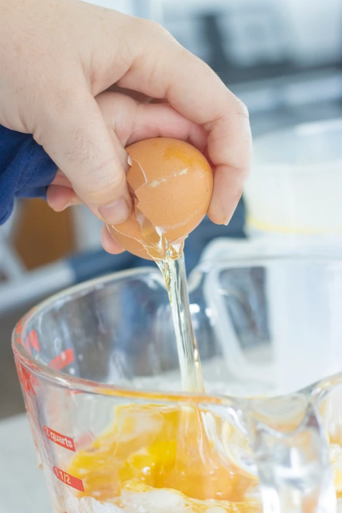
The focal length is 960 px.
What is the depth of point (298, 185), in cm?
56.7
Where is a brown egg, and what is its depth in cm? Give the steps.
Location: (164, 196)
Edges: (147, 258), (180, 141)
Span in pixels = sqrt((180 - 147)^2 + (258 - 141)^2) = 122 px
Real span: about 5.3 cm
Distance from the camera = focal length * real span / span in pixels = 960 * 5.3 / 122 = 41.7 cm
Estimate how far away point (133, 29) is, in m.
0.404
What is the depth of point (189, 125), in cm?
44.8
